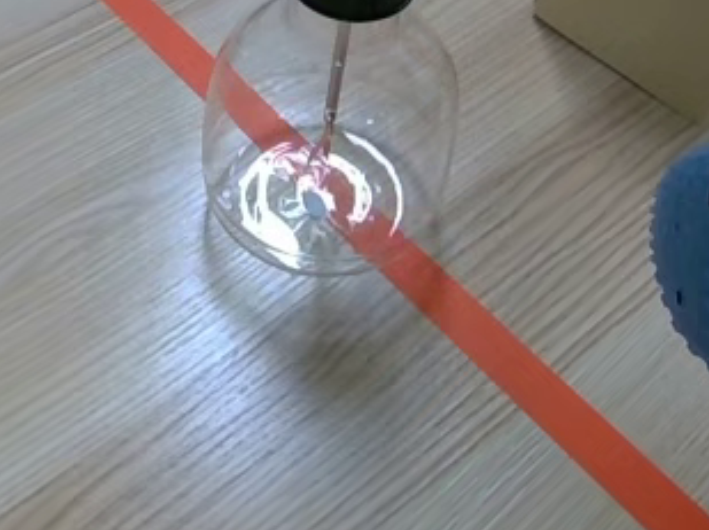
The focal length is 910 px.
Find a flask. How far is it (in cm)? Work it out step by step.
Pixel: (340, 161)
Endpoints: (231, 38), (452, 69)
Size in pixels = sqrt((452 - 231)^2 + (69 - 38)^2) = 223 px
Actual size: about 7.7 cm
Depth = focal length * actual size / size in pixels = 910 * 7.7 / 223 = 31.4 cm
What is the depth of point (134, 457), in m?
0.306
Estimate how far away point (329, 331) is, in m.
0.335
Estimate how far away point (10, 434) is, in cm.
31.2
